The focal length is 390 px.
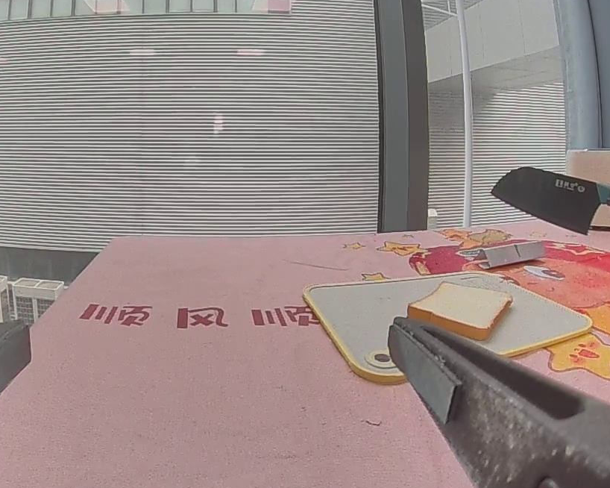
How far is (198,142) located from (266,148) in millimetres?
202

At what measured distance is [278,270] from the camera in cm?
54.8

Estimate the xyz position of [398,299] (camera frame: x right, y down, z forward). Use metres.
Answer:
(0.104, 0.063, 0.454)

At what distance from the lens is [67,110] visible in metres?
0.946

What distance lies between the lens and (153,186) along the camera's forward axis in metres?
1.069

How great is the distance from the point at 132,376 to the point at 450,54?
1275mm

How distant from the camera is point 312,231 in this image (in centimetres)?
122.3

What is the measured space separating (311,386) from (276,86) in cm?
97.3

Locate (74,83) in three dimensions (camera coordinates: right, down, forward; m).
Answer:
(-0.665, -0.450, 0.930)

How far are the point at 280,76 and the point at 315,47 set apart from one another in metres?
0.145

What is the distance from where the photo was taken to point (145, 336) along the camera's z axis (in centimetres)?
33.6

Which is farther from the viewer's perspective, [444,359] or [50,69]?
[50,69]

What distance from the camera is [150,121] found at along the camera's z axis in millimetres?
1018

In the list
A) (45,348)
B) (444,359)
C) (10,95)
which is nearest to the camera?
(444,359)

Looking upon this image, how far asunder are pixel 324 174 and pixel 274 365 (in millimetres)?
924

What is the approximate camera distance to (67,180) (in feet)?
3.280

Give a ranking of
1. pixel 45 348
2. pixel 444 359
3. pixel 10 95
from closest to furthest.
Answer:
pixel 444 359, pixel 45 348, pixel 10 95

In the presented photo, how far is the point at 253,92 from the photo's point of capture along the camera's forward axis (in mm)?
1071

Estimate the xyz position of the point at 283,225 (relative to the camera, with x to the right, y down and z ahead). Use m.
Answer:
(-0.064, -0.054, 1.195)

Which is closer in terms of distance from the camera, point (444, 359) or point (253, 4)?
point (444, 359)

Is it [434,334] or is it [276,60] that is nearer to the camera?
[434,334]

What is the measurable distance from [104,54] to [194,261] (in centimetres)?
79.3

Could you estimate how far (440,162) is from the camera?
1.230m
